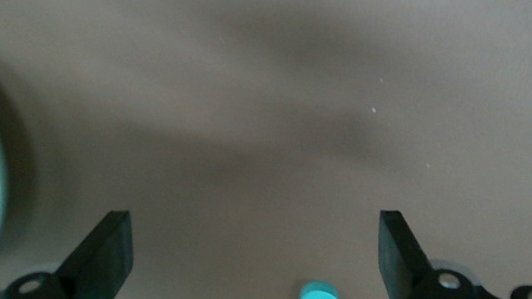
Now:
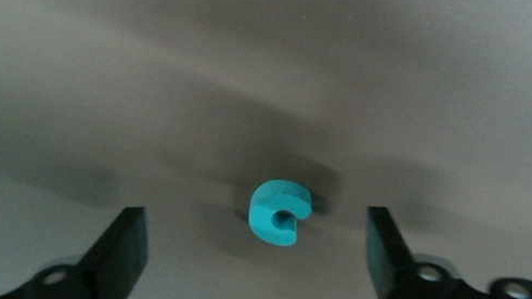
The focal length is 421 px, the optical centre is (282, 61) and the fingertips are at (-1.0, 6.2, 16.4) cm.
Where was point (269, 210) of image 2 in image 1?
out of view
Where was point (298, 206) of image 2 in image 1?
out of view
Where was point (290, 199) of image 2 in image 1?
[326, 295]
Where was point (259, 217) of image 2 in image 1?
out of view
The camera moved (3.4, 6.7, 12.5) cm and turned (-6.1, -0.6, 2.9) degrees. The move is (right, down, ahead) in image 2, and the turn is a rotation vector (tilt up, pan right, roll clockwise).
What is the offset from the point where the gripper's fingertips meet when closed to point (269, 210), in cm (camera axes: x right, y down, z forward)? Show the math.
Same point in image 1: out of view, so can't triangulate
Depth: about 15.6 cm
Right of the camera = (x - centre x) * depth / focal length = (269 - 282) * 15.6 / 421 = -0.5 cm
Down from the camera = (y - centre y) * depth / focal length = (210 - 61) * 15.6 / 421 = 5.5 cm
From the fingertips = (right, down, depth) - fingertips = (-0.5, 5.5, 15.6) - (-1.0, 6.2, 16.4) = (0.5, -0.7, -0.8) cm
Would closing now pinch that exact spot? yes
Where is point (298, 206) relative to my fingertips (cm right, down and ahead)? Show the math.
Same point in image 1: out of view, so can't triangulate
Depth: about 15.5 cm
Right of the camera = (x - centre x) * depth / focal length = (298 - 282) * 15.5 / 421 = 0.6 cm
Down from the camera = (y - centre y) * depth / focal length = (206 - 61) * 15.5 / 421 = 5.3 cm
From the fingertips = (right, down, depth) - fingertips = (0.6, 5.3, 15.5) - (-1.0, 6.2, 16.4) = (1.6, -0.9, -0.9) cm
Would closing now pinch that exact spot? yes
